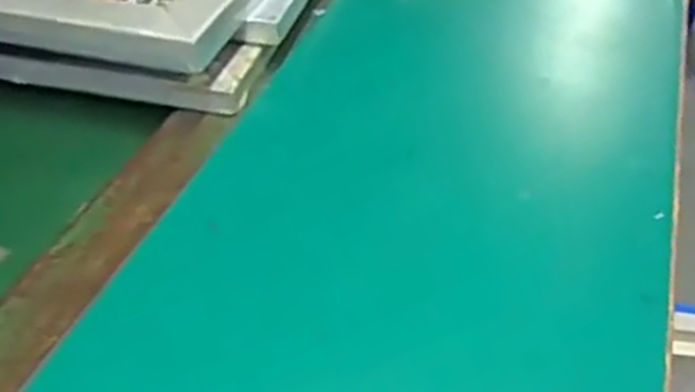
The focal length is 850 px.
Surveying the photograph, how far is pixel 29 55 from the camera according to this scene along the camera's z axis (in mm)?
627

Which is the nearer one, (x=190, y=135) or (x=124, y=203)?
(x=124, y=203)

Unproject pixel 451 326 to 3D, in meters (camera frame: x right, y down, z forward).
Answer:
(0.075, 0.094, 0.604)

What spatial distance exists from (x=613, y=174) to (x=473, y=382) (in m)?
0.183

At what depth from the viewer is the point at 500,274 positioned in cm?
60.7

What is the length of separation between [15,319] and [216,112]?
0.706ft

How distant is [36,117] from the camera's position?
64.8 cm

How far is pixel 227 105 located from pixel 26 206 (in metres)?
0.148

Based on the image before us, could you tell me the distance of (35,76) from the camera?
64.7 centimetres

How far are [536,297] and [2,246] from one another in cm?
34.5

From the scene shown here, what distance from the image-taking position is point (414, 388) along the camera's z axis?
0.593m

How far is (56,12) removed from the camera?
592 mm

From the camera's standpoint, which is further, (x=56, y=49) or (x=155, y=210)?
(x=56, y=49)

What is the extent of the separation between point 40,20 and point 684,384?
68.9 centimetres

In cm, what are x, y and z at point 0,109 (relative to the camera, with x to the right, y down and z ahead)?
(-25.0, -6.2, 66.1)

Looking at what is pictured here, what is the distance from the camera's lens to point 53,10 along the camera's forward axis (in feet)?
1.947

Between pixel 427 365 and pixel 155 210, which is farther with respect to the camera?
pixel 427 365

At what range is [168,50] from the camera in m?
0.572

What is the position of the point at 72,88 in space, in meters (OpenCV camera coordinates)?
(-0.194, -0.076, 0.640)

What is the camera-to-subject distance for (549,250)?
0.600 m

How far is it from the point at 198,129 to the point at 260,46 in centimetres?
9.0
